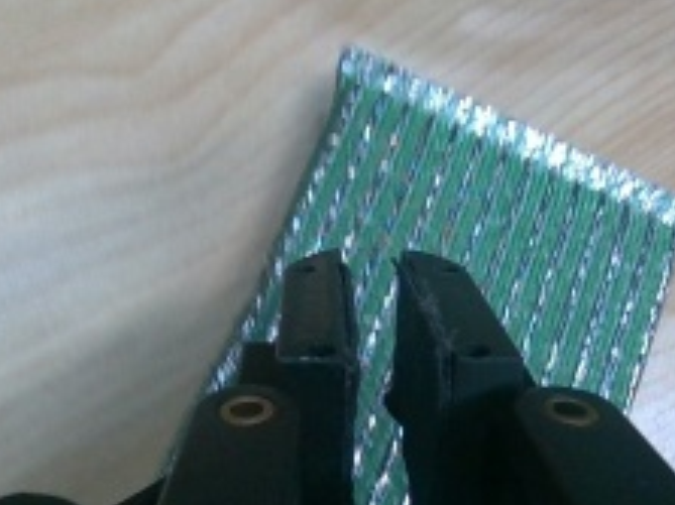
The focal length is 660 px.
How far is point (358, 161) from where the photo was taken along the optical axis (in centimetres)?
15.0

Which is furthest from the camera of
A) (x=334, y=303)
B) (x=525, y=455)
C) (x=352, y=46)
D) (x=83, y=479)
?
(x=352, y=46)

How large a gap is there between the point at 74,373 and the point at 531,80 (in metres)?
0.14

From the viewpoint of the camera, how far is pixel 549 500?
0.06 m

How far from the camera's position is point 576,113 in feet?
0.58

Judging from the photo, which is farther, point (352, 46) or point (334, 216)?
point (352, 46)

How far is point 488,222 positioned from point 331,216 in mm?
36

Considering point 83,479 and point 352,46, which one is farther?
point 352,46

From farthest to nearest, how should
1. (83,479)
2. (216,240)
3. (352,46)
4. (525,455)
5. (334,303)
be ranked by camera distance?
1. (352,46)
2. (216,240)
3. (83,479)
4. (334,303)
5. (525,455)

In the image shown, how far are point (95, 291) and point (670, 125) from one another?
0.15 meters

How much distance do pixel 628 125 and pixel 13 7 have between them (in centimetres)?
16.0

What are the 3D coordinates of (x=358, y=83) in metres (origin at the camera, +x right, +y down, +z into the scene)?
(0.005, -0.039, 0.154)

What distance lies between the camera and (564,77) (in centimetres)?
18.0

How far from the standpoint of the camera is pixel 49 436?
13.3 centimetres

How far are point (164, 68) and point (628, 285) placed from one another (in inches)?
4.78

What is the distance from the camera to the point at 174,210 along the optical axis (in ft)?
0.50

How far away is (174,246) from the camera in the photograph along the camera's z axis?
0.491ft

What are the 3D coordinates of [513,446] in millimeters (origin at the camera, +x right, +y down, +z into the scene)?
(19, 21, 72)

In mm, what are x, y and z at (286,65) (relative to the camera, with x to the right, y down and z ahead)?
(-13, -47, 169)

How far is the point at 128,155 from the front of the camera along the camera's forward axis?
15.5cm

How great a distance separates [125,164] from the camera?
0.505 ft

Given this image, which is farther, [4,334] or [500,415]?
[4,334]

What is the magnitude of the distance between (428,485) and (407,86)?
100 millimetres
